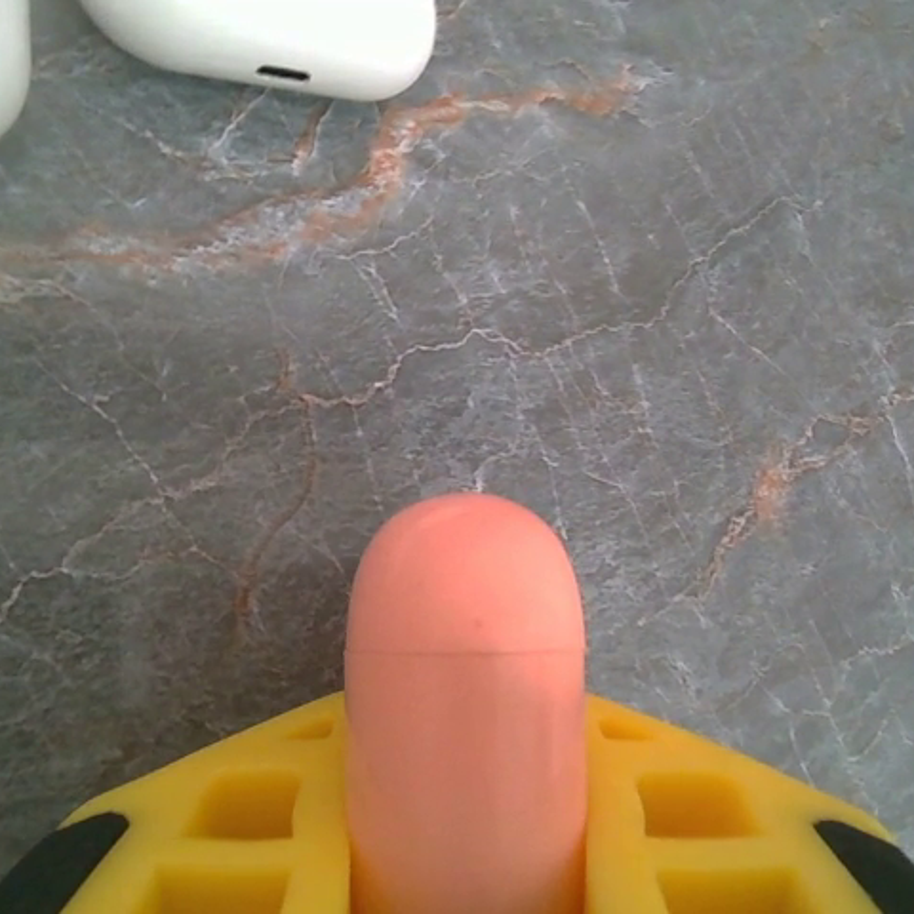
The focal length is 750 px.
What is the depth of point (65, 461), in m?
0.10
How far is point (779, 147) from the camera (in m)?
0.21
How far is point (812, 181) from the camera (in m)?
0.21
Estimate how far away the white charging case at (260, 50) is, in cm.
12.3
